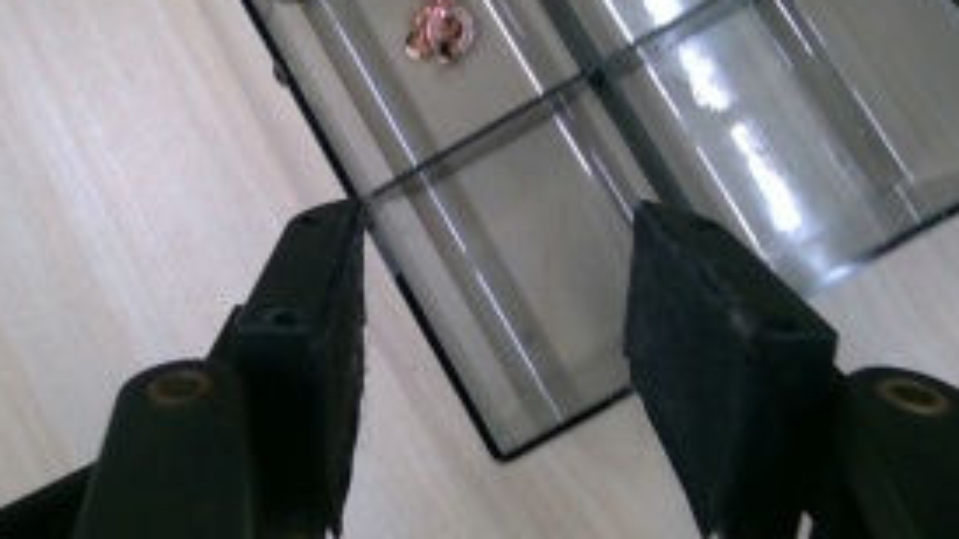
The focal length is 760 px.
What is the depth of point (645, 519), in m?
0.19
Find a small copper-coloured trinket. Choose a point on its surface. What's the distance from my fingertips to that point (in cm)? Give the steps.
Where the fingertips would meet: at (482, 246), depth ≈ 11.2 cm
Small copper-coloured trinket: at (442, 36), depth ≈ 20.0 cm
Forward = object depth - fingertip depth = 20.0 - 11.2 = 8.8 cm
Right of the fingertips ≈ -0.3 cm
Down from the fingertips ≈ -5.0 cm
Total distance = √(forward² + right² + down²) = √(8.8² + (-0.3)² + (-5.0)²) = 10.1 cm
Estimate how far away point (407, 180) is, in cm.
19.8
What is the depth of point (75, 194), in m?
0.21
